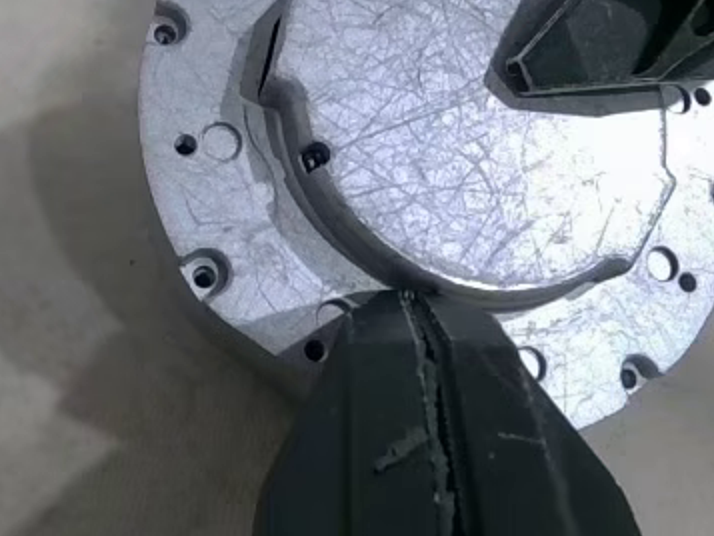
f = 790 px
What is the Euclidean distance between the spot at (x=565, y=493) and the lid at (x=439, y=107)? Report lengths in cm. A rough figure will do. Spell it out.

Six centimetres

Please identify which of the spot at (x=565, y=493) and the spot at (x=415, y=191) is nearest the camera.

The spot at (x=565, y=493)

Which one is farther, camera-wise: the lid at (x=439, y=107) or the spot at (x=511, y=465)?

The lid at (x=439, y=107)

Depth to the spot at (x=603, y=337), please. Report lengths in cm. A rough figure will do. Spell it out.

Eleven centimetres

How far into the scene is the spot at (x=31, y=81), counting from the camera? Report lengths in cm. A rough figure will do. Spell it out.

Fourteen centimetres

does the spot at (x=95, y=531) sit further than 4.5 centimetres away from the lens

Yes

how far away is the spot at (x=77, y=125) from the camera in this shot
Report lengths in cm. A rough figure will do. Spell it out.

Fourteen centimetres

